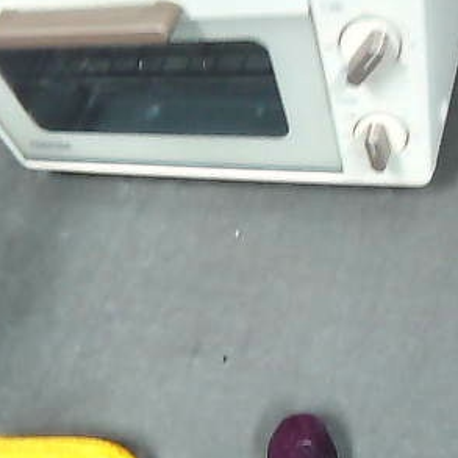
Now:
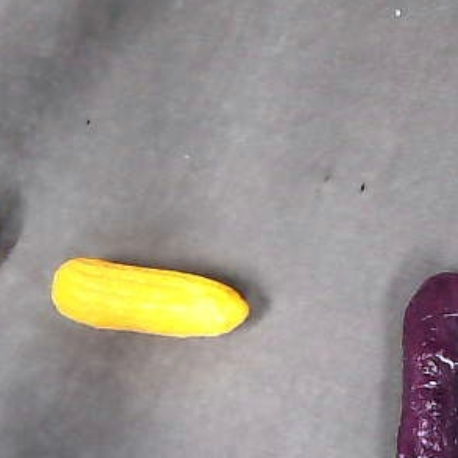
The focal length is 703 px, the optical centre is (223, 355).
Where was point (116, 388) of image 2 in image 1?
out of view
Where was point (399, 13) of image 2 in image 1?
[238, 234]
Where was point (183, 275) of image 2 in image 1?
[79, 440]
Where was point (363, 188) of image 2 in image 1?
[225, 359]
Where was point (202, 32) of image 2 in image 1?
[85, 254]
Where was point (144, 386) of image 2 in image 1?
out of view
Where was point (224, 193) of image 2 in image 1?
[111, 373]
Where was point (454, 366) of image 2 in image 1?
out of view
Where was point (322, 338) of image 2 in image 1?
out of view
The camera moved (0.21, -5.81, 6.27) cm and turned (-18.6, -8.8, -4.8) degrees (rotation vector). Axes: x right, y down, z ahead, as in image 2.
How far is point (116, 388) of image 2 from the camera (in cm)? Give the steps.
In image 1: out of view, so can't triangulate
Estimated depth ≈ 46.5 cm
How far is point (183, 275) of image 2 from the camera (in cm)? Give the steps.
In image 1: (79, 440)
Lens distortion: small
Corrected for the turn = (79, 440) rotated by (18.6, 8.8, 4.8) degrees = (191, 202)
Parallax in y = 202 - 275 = -73 px
Pixels from centre = 202 - 355 = -153 px
Depth = (focal length · move down - pixels from centre · move ahead) / parallax = (703 · (-5.81) - (-153) · 6.27) / (-73) = (-4084.43 - (-959.31)) / (-73) = -3125.12 / (-73) = 42.8 cm
